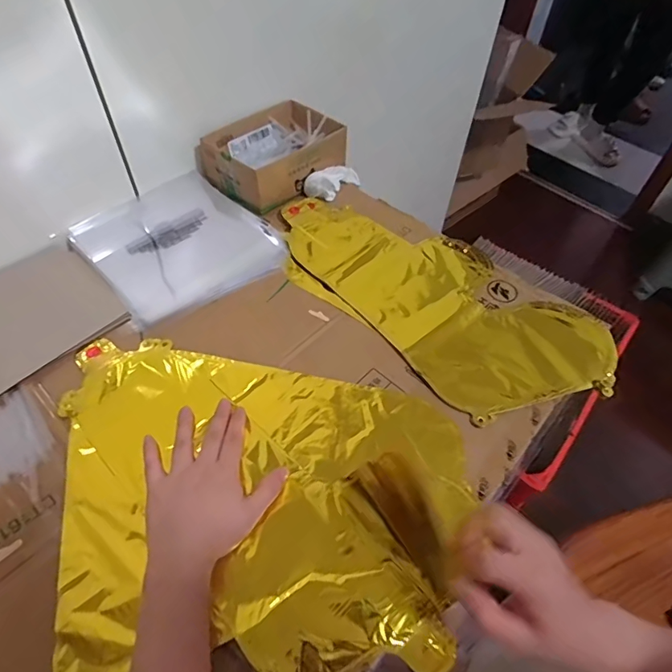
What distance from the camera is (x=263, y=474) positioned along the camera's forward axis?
1.368 ft

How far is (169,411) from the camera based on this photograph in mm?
449

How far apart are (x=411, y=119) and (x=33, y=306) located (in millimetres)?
1161

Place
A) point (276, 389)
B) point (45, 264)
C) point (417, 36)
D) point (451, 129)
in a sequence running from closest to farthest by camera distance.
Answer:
1. point (276, 389)
2. point (45, 264)
3. point (417, 36)
4. point (451, 129)

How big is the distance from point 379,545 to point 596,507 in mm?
1197

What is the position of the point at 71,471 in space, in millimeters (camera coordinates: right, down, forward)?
(-240, 123, 411)

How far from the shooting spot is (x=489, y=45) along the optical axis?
1092 millimetres

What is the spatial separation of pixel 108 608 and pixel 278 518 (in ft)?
0.466

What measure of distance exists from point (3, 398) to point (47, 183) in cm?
26.9

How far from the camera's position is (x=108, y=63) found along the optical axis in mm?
526

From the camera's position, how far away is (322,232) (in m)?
0.620

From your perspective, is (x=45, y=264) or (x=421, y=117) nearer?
(x=45, y=264)

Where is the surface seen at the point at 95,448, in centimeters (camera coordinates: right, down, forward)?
(-22.6, 10.5, 42.4)

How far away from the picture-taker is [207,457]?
409 millimetres

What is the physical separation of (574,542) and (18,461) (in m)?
0.852

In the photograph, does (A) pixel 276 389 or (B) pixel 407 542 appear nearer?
(B) pixel 407 542

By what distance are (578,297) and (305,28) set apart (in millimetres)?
980

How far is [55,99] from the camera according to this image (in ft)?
1.656

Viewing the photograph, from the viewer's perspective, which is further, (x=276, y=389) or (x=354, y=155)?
(x=354, y=155)

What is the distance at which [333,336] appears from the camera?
0.524m

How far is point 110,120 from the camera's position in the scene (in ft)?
1.844

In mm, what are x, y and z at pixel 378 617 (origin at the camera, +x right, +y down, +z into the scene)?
(33, 219, 352)

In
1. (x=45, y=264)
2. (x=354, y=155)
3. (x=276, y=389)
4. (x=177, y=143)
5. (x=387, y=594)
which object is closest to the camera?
(x=387, y=594)
